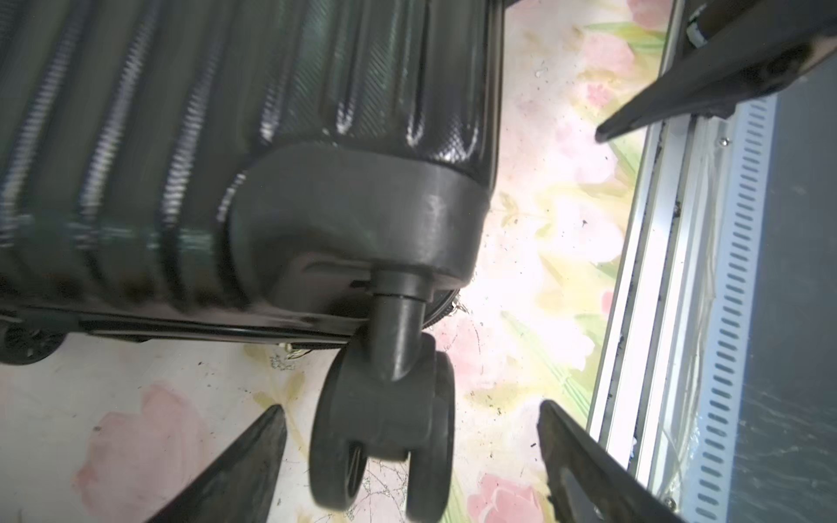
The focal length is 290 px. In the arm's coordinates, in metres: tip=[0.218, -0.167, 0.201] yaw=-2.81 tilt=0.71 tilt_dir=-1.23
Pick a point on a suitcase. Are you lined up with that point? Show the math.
Suitcase: at (248, 155)
Going straight down, the gripper lands at: (415, 421)
Gap right in the image ≈ -0.045 m
Gap up in the image ≈ 0.070 m
Image right, in the arm's axes = (cos(yaw), sin(yaw)) = (cos(-2.81), sin(-2.81)) = (-0.946, -0.326)
Image up, in the arm's axes = (-sin(yaw), cos(yaw)) = (0.326, -0.946)
Move = gap right × image right + gap up × image up = -0.045 × (-0.946, -0.326) + 0.070 × (0.326, -0.946) = (0.065, -0.052) m
Goal = tip + move = (0.218, -0.167) + (0.065, -0.052) = (0.283, -0.219) m
Length of the move = √(0.065² + (-0.052)²) = 0.083 m
Lined up (within 0.02 m)? 0.083 ≥ 0.02, so no
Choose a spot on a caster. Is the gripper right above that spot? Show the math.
Caster: at (338, 456)
Going straight down, the gripper lands at: (415, 421)
Gap right in the image ≈ -0.020 m
Gap up in the image ≈ -0.003 m
Image right, in the arm's axes = (cos(yaw), sin(yaw)) = (cos(-2.81), sin(-2.81)) = (-0.946, -0.326)
Image up, in the arm's axes = (-sin(yaw), cos(yaw)) = (0.326, -0.946)
Move = gap right × image right + gap up × image up = -0.020 × (-0.946, -0.326) + (-0.003) × (0.326, -0.946) = (0.018, 0.009) m
Goal = tip + move = (0.218, -0.167) + (0.018, 0.009) = (0.236, -0.158) m
Length of the move = √(0.018² + 0.009²) = 0.02012 m
Lined up (within 0.02 m)? 0.02012 ≥ 0.02, so no
